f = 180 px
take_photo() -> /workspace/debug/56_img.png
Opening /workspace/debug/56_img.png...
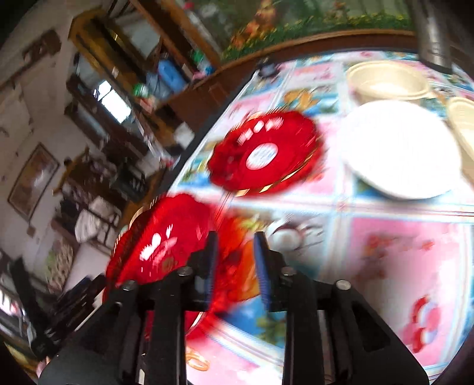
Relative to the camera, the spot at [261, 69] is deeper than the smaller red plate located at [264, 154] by 192 millimeters.
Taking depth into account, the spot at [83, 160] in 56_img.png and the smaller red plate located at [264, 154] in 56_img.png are 1372 millimeters apart.
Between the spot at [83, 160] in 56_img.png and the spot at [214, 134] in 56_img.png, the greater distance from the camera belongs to the spot at [83, 160] in 56_img.png.
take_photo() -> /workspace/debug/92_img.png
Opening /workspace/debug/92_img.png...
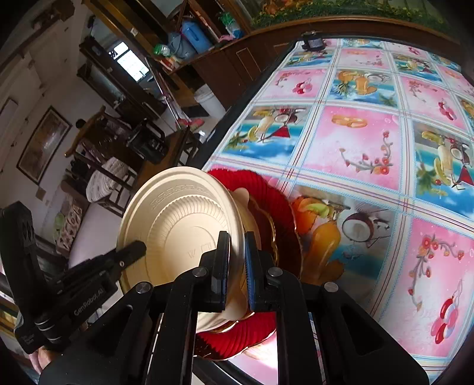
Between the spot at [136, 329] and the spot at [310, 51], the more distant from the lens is the spot at [310, 51].
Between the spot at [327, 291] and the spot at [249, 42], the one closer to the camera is the spot at [327, 291].
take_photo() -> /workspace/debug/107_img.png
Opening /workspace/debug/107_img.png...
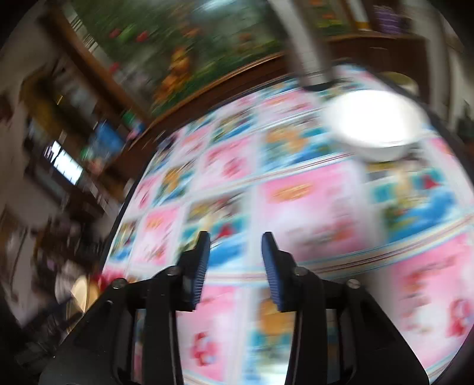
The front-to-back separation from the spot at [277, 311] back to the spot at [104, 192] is 1815 millimeters.
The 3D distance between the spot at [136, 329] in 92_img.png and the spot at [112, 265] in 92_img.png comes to 113 millimeters.
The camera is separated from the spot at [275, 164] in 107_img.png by 284 millimeters.
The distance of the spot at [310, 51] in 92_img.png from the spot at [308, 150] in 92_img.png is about 394 millimeters.
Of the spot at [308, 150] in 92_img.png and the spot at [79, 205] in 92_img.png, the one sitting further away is the spot at [79, 205] in 92_img.png.
